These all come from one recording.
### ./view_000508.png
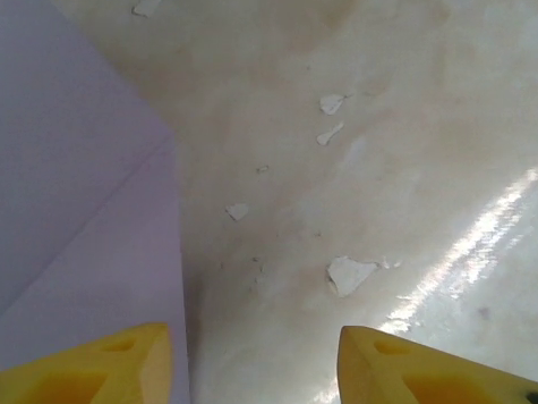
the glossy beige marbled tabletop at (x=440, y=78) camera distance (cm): 15
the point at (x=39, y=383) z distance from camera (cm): 7
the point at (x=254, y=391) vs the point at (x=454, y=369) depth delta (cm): 8
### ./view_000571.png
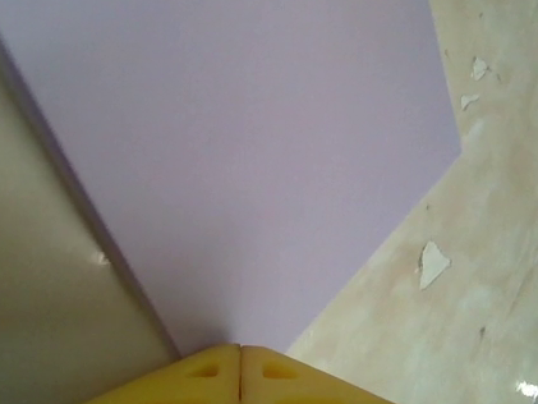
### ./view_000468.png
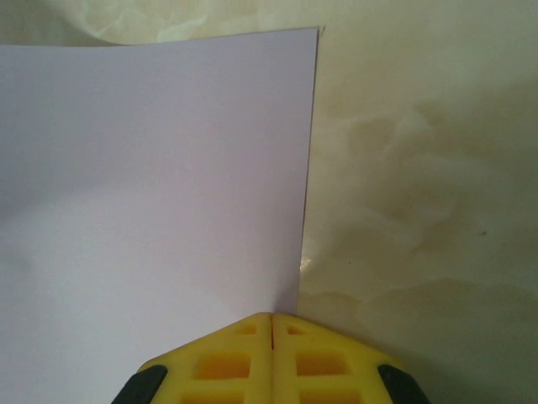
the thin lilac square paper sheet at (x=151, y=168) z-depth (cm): 11
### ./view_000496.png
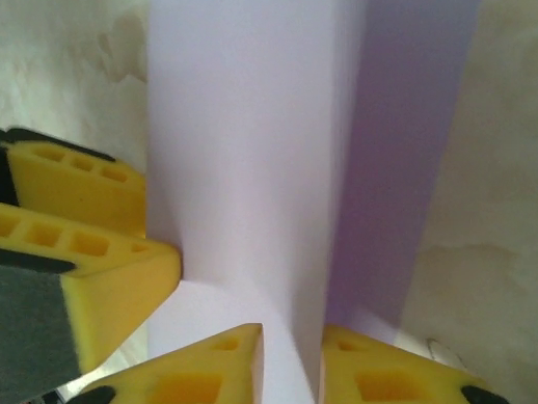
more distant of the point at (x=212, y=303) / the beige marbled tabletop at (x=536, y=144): point at (x=212, y=303)
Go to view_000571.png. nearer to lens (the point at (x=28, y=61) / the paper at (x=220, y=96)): point at (x=28, y=61)
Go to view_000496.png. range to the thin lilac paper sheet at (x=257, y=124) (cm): 10
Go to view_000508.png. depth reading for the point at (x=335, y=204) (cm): 15
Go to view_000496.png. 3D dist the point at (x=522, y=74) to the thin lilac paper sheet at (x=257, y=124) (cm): 6
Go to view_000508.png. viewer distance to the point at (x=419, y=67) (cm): 15
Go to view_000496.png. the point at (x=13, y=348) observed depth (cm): 11
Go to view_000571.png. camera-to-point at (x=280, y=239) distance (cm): 10
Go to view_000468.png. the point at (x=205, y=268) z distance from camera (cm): 11
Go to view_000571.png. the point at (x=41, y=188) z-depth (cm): 7
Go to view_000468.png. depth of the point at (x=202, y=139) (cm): 9
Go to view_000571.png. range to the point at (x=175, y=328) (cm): 9
